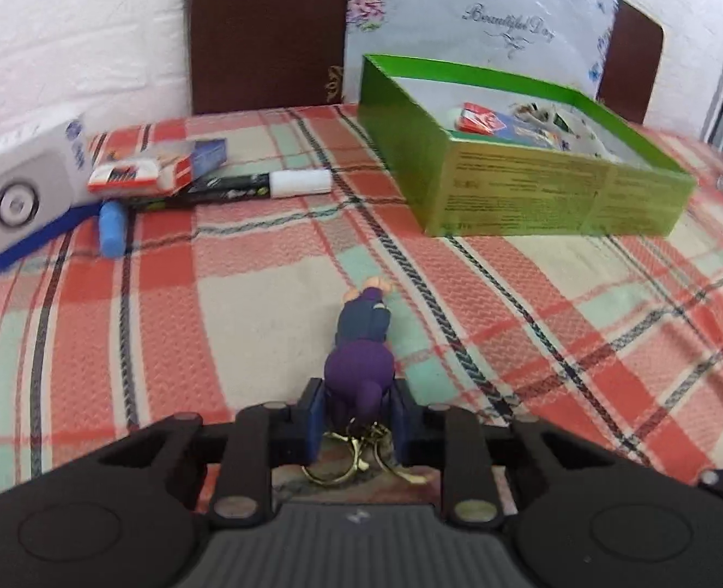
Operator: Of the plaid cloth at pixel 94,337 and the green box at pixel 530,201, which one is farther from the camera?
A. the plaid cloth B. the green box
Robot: B. the green box
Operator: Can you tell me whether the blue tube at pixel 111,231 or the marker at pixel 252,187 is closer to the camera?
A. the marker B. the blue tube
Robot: B. the blue tube
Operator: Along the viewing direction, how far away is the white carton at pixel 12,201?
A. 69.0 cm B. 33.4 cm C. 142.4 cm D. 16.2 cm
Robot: D. 16.2 cm
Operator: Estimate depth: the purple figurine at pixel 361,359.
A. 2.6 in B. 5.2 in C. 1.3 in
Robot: B. 5.2 in
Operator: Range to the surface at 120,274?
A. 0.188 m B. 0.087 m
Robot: A. 0.188 m
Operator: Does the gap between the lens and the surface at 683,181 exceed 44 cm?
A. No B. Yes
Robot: A. No
